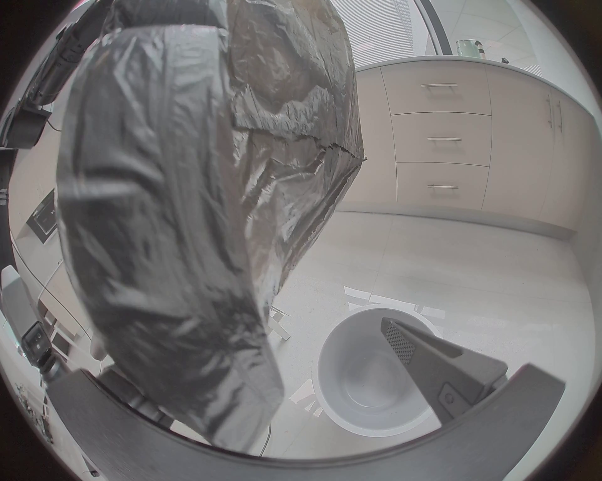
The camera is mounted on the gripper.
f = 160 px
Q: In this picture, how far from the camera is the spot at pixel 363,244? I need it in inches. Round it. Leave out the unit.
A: 31
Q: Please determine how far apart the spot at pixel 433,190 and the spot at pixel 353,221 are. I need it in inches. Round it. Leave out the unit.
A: 19
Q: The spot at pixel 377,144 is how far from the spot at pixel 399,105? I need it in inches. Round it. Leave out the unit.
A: 8
